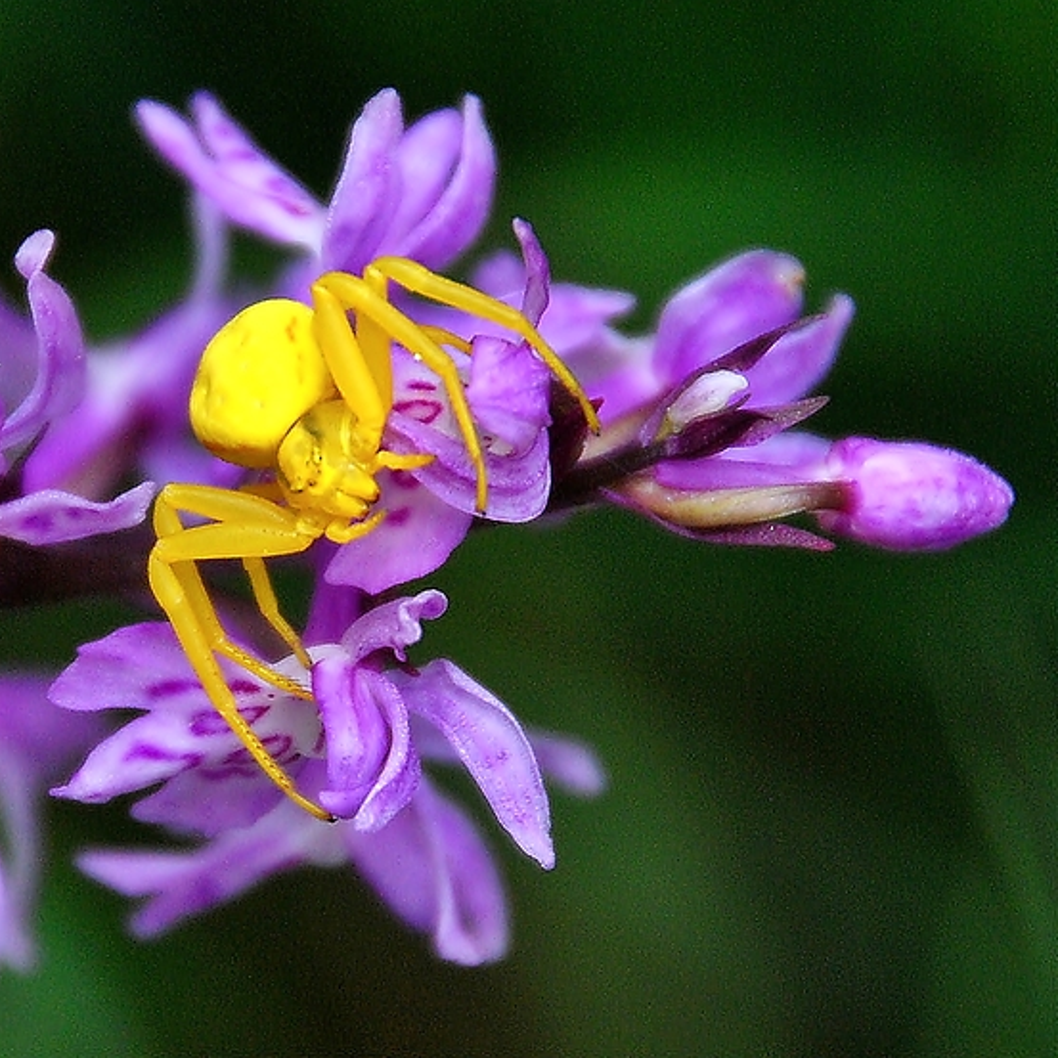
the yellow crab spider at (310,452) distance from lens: 8.4 cm
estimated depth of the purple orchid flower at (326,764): 8.5 cm
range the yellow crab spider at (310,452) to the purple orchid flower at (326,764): 1.0 cm
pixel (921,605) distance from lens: 11.6 cm
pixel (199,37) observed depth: 12.3 cm
